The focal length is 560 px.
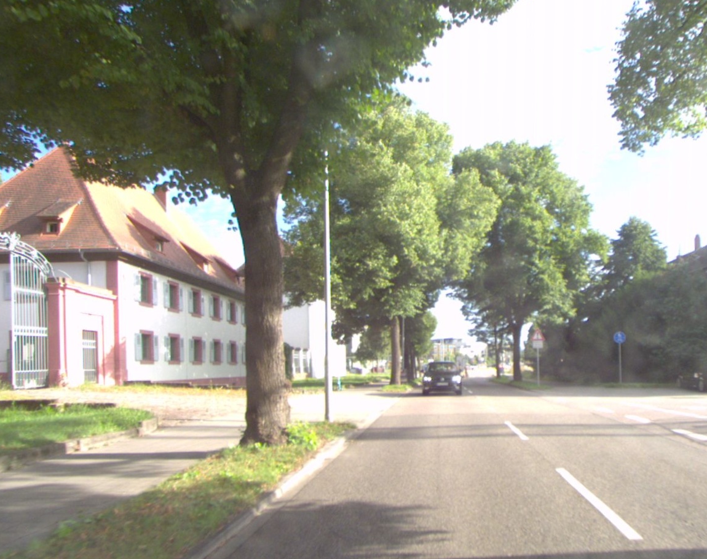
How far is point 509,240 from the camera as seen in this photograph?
132ft

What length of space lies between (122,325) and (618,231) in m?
35.1

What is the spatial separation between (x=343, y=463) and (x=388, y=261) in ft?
65.0

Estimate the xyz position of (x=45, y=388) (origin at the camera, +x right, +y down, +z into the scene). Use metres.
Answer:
(-12.15, 4.54, 24.22)

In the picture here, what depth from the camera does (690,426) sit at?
11634 millimetres

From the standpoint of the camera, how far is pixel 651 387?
2720cm

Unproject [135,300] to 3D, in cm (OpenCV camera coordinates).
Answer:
(-1045, 121, 2973)

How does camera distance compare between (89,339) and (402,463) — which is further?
(89,339)

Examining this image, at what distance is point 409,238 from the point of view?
28.3m

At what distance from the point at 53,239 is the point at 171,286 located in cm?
637

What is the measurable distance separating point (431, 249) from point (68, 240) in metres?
17.2

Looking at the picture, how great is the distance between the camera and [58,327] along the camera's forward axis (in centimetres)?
2442

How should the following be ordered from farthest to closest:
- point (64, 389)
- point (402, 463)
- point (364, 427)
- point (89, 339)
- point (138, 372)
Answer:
point (138, 372), point (89, 339), point (64, 389), point (364, 427), point (402, 463)

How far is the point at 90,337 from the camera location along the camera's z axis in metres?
27.2

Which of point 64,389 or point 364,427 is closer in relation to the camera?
point 364,427

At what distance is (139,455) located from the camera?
32.6 ft

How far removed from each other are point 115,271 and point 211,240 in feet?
69.7

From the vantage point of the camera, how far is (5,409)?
15522 millimetres

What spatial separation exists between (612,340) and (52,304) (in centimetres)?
2868

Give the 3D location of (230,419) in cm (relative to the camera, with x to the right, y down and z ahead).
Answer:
(-324, 387, 1557)

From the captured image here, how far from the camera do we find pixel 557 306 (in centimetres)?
3831

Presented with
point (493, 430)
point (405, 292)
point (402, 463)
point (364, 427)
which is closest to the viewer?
point (402, 463)

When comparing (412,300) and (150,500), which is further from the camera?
(412,300)
